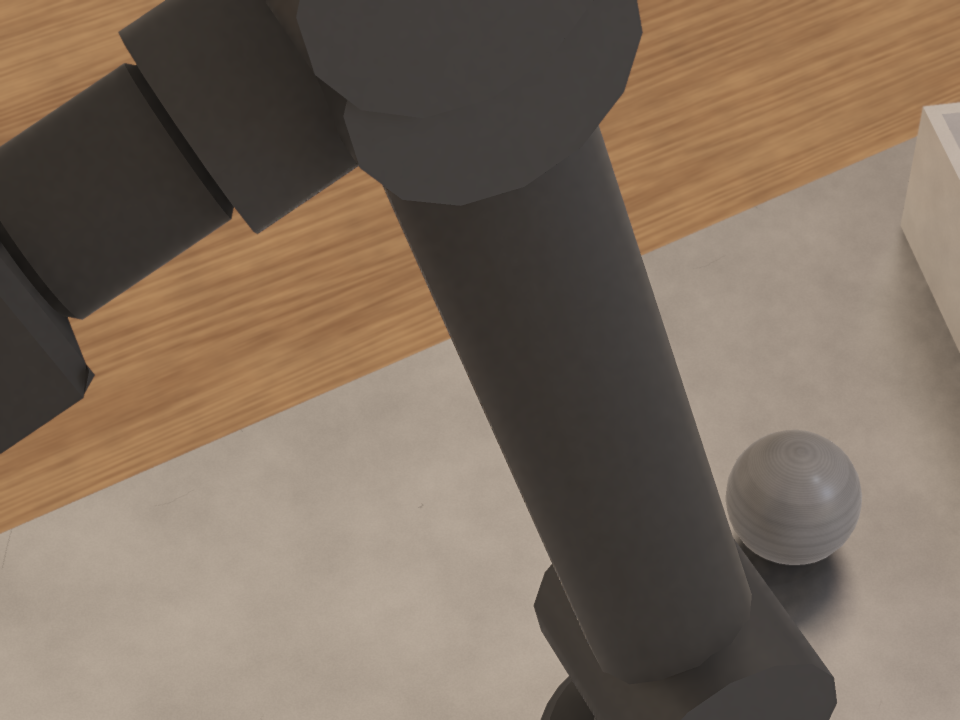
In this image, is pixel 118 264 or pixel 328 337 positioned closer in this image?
pixel 118 264

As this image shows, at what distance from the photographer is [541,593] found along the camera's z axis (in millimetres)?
839

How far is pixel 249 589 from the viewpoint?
3.171 ft

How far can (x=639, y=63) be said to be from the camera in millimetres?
2706

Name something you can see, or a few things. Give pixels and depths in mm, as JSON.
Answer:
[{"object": "ball", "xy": [793, 497], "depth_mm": 940}]

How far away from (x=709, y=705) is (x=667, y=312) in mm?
339

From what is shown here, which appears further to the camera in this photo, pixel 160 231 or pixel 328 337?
pixel 328 337

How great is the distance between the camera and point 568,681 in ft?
2.93

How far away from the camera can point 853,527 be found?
95.8 centimetres

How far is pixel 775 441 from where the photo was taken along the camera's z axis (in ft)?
3.13

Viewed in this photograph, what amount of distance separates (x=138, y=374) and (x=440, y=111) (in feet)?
6.01

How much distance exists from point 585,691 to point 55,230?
343 mm

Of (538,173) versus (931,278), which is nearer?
(538,173)

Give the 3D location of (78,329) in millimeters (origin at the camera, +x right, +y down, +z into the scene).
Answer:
(-417, -32, 2382)

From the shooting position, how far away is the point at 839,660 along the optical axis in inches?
37.14

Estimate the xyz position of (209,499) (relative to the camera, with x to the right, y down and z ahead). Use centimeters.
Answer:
(-11.8, 6.1, 100.2)

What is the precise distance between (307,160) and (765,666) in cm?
30.8

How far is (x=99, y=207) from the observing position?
1.794ft
